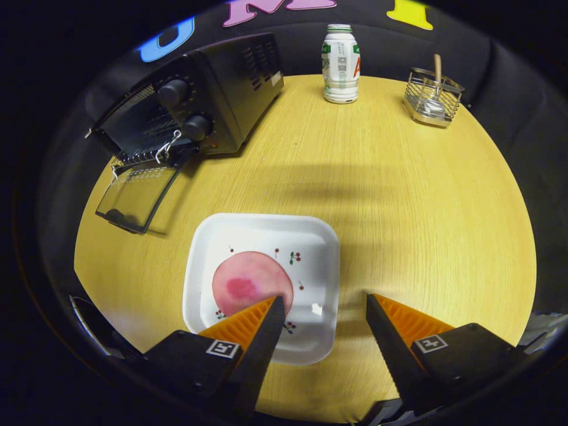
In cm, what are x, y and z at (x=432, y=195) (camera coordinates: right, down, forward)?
(16.5, -2.5, 17.0)

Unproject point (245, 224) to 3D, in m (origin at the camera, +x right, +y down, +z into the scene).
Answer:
(-0.041, 0.014, 0.204)

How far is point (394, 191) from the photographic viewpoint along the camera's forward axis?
0.184 metres

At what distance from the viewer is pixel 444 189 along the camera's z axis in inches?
6.71

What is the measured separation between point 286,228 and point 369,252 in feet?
0.278

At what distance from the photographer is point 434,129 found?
0.728 feet

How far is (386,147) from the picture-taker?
21.9cm

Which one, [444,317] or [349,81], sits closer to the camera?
[444,317]

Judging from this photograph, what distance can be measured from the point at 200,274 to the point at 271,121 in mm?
284

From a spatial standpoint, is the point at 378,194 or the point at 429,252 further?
the point at 378,194

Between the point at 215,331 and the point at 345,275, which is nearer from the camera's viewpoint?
the point at 215,331

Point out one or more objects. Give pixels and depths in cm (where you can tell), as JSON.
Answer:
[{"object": "white drink bottle", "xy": [340, 64]}, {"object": "round wooden table", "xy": [403, 201], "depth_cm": 17.6}, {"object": "white square plate", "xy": [315, 248], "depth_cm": 17.5}, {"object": "wire basket", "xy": [433, 97]}, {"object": "black toaster oven", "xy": [202, 100], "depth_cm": 16.4}]

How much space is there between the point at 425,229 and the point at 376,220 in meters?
0.054

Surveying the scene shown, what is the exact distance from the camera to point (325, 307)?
14.6 centimetres

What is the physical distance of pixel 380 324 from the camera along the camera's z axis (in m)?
0.091

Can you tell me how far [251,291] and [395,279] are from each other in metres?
0.134

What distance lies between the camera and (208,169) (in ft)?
0.894

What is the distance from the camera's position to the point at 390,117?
9.91 inches
